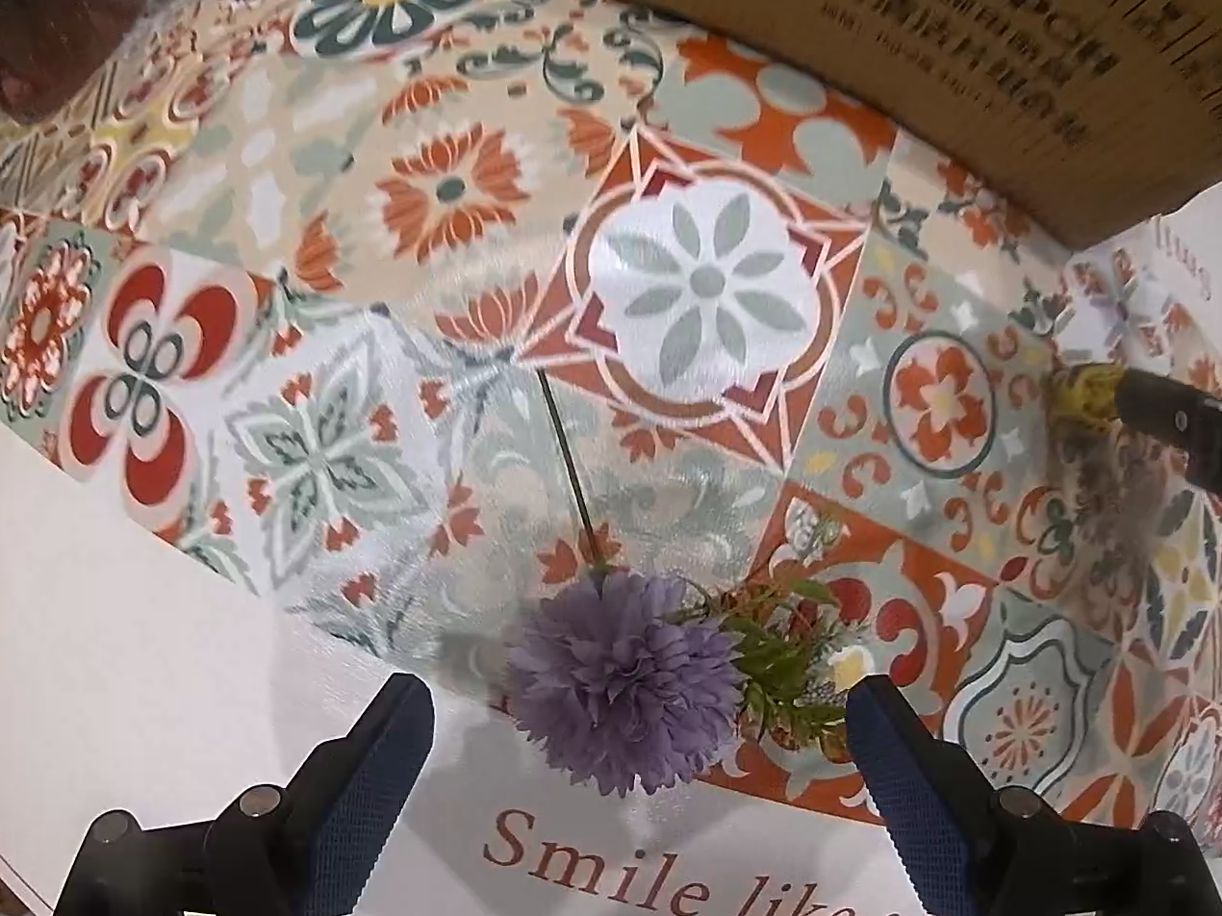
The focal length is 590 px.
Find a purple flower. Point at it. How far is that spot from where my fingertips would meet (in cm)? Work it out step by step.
Where the fingertips would meet: pixel (637, 677), depth ≈ 13.1 cm
Purple flower: pixel (626, 692), depth ≈ 12.7 cm
Forward = object depth - fingertip depth = 12.7 - 13.1 = -0.4 cm
Right of the fingertips ≈ -0.2 cm
Down from the fingertips ≈ 0.2 cm
Straight-line distance = sqrt(forward^2 + right^2 + down^2) = sqrt((-0.4)^2 + (-0.2)^2 + 0.2^2) = 0.5 cm
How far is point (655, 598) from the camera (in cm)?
13.3
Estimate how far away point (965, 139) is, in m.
0.169
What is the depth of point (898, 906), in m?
0.190
